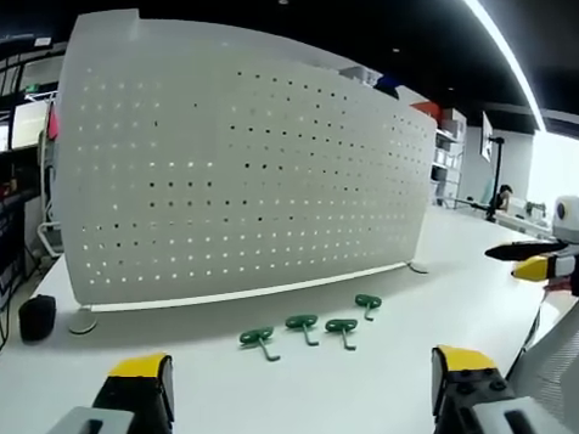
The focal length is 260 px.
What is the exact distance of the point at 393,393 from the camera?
0.214 meters

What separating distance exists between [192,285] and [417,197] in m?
0.506

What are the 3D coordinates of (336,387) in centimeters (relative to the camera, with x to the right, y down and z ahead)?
(4.9, 18.0, 22.7)

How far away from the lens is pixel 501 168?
3885 millimetres

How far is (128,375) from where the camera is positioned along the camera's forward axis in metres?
0.070

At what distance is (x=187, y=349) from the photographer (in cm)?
26.1

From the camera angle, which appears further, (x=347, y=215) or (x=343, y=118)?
(x=347, y=215)

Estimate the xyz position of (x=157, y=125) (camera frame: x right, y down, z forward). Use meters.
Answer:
(-0.165, -0.117, 0.279)

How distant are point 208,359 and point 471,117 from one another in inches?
228.91

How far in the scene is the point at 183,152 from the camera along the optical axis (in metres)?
0.304

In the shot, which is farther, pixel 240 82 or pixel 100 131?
pixel 240 82

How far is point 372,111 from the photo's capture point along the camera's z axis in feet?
1.395

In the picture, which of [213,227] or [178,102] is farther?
[213,227]

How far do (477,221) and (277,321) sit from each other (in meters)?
1.781

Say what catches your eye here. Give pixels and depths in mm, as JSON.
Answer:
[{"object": "white table", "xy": [273, 413], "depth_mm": 189}]

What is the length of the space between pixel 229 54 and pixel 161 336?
1.250ft

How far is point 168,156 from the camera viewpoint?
0.972ft

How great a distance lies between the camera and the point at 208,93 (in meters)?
0.298
